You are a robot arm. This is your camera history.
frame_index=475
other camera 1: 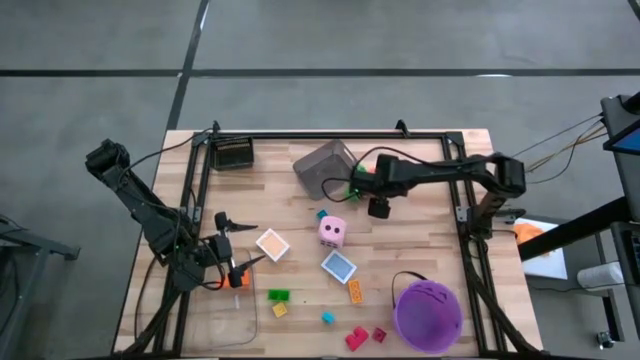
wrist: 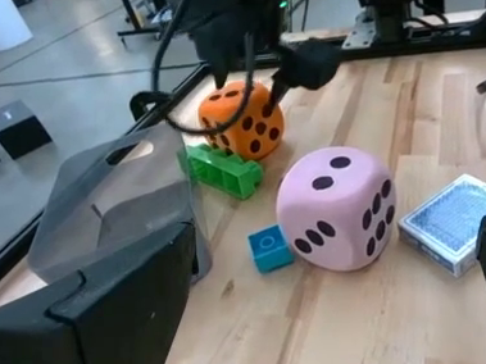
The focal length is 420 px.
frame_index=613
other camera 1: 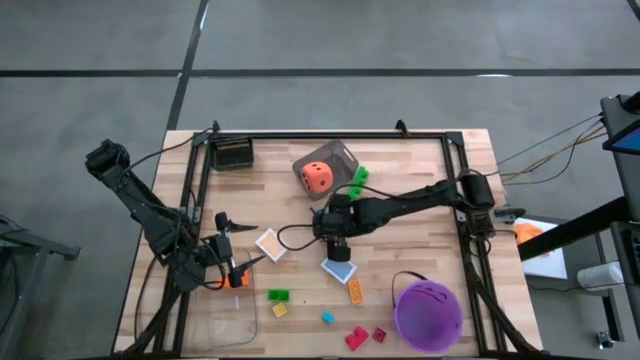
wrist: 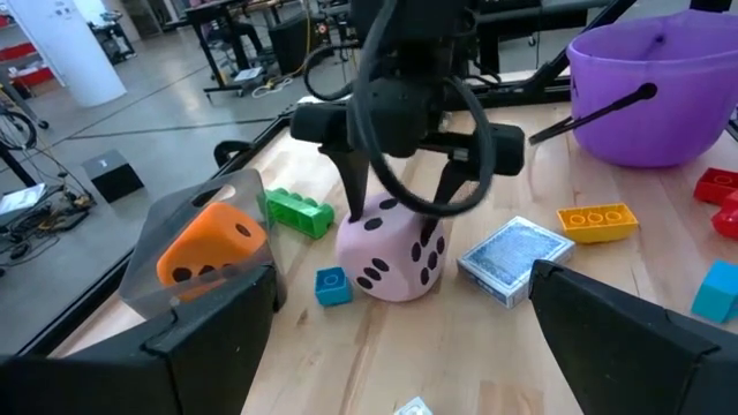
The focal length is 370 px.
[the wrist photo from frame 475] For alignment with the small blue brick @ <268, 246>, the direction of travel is left.
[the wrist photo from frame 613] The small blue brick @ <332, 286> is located 26.7 centimeters from the end effector's fingertips.
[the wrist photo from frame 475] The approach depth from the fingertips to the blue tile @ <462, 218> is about 21.8 centimeters.
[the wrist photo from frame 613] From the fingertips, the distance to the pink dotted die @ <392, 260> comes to 20.3 centimeters.
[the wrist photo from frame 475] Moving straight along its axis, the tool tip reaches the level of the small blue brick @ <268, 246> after 22.4 centimeters.
